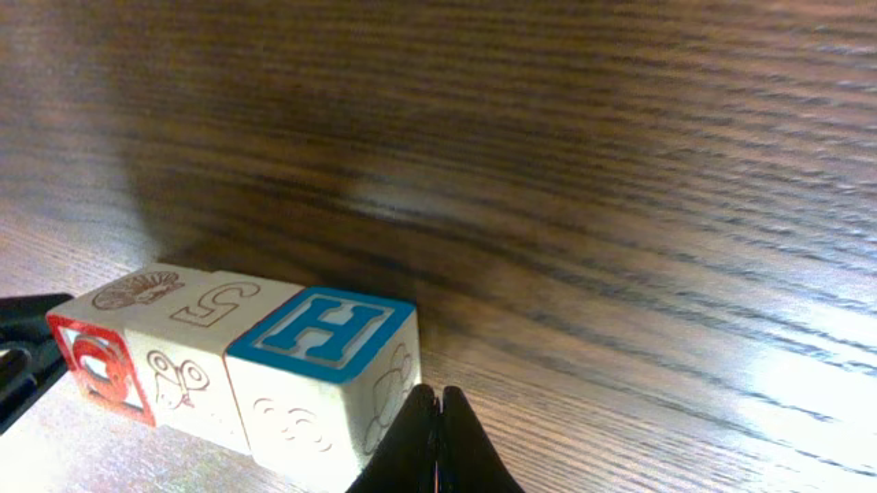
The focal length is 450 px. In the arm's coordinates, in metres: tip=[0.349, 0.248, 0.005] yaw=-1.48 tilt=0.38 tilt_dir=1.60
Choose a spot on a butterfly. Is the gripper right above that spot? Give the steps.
Butterfly: at (181, 378)
Going straight down, the gripper lands at: (455, 370)
Error right in the picture: about -0.053 m
Error up in the picture: about 0.003 m
Picture right, in the arm's axes = (cos(yaw), sin(yaw)) = (cos(-1.48), sin(-1.48)) = (0.091, -0.996)
Picture up, in the arm's axes = (-sin(yaw), cos(yaw)) = (0.996, 0.091)
Move = error right * picture right + error up * picture up = -0.053 * (0.091, -0.996) + 0.003 * (0.996, 0.091) = (-0.002, 0.053) m
Target = tip + move = (0.349, 0.248) + (-0.002, 0.053) = (0.347, 0.301) m
Distance to move = sqrt((-0.002)^2 + 0.053^2) = 0.053 m
Lined up (within 0.02 m)? 0.053 >= 0.02, so no
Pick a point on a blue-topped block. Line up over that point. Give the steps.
Blue-topped block: at (318, 340)
Going straight down, the gripper lands at: (455, 370)
Error right in the picture: about -0.023 m
Error up in the picture: about 0.015 m
Picture right, in the arm's axes = (cos(yaw), sin(yaw)) = (cos(-1.48), sin(-1.48)) = (0.091, -0.996)
Picture up, in the arm's axes = (-sin(yaw), cos(yaw)) = (0.996, 0.091)
Move = error right * picture right + error up * picture up = -0.023 * (0.091, -0.996) + 0.015 * (0.996, 0.091) = (0.013, 0.024) m
Target = tip + move = (0.349, 0.248) + (0.013, 0.024) = (0.362, 0.272) m
Distance to move = sqrt(0.013^2 + 0.024^2) = 0.027 m
Lined up before moving (within 0.02 m)? 0.027 >= 0.02, so no
